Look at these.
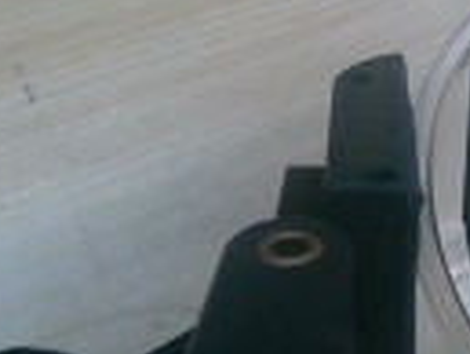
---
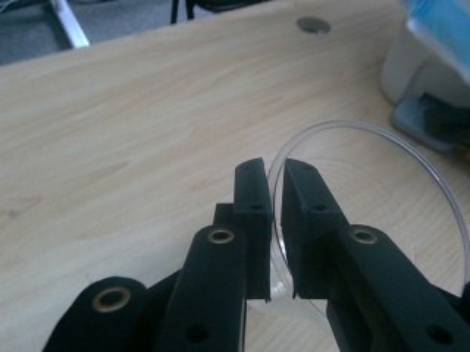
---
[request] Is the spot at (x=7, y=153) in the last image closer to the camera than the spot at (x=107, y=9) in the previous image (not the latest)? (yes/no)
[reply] No.
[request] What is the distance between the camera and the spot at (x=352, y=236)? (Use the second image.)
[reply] ~72 millimetres.
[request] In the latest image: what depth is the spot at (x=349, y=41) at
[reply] ~423 millimetres.
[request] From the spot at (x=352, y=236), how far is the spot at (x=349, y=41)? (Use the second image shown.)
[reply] ~421 millimetres.
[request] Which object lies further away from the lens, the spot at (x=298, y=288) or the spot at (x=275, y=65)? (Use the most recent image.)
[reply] The spot at (x=275, y=65).
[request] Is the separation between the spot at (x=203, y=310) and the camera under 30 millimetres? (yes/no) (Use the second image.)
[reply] No.
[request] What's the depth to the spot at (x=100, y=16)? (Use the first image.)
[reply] ~209 millimetres.
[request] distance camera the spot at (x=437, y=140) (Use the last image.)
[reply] ~299 millimetres.
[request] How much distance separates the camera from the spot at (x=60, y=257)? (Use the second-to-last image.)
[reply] ~184 millimetres.
